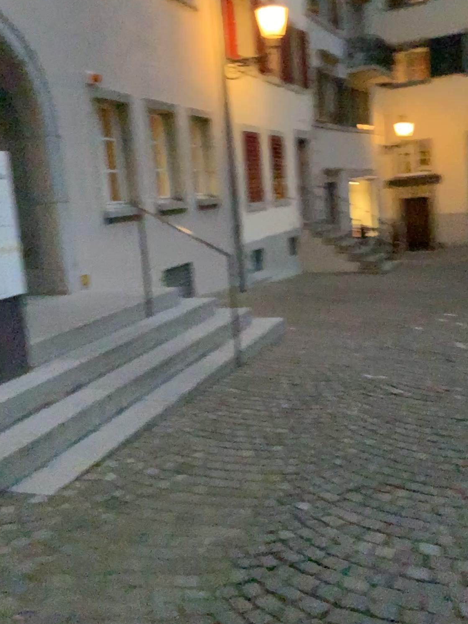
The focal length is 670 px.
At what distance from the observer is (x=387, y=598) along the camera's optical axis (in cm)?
248

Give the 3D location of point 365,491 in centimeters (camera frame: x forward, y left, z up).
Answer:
(340, -65, -89)

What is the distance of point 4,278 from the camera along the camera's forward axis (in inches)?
166

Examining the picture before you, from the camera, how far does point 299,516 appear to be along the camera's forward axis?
10.3 ft

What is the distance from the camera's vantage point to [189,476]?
3.63 m

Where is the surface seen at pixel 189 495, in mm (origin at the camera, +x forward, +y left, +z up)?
(3393, 222, -914)

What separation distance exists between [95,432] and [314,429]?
138cm

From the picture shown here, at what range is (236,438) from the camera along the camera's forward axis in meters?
4.19

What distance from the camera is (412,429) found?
427 centimetres

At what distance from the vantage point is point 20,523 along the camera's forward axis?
3.10 metres

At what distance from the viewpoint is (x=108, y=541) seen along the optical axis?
9.59 feet

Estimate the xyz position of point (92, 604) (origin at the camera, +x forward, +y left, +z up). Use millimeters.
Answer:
(2459, 510, -1053)

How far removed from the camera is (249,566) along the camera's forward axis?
8.89 ft
